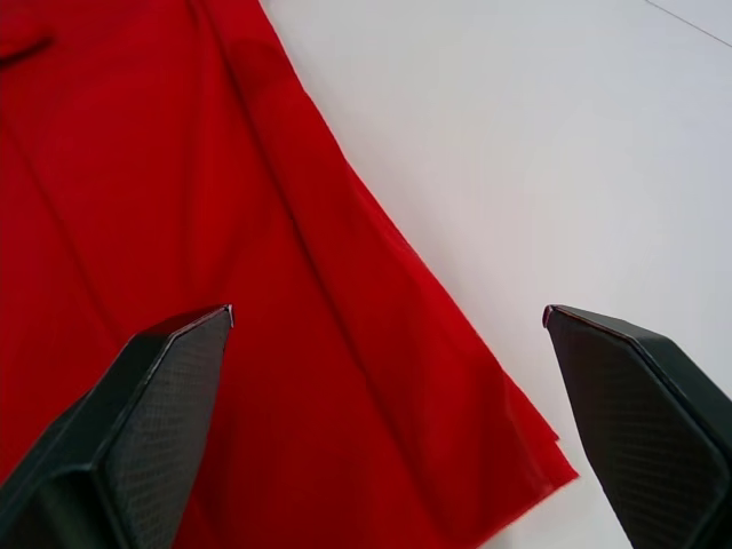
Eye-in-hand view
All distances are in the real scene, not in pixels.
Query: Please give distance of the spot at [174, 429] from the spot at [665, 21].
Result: 29.9 cm
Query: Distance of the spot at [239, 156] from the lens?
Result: The spot at [239, 156] sits about 19.2 cm away.
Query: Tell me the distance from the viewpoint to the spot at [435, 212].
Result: Approximately 17.5 cm.
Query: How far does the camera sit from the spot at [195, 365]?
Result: Maybe 8.0 cm.
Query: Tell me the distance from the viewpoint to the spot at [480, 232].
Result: Estimated at 17.0 cm.
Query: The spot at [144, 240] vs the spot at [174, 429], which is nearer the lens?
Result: The spot at [174, 429] is the nearer one.
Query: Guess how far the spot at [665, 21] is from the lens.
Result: Roughly 24.0 cm from the viewpoint.
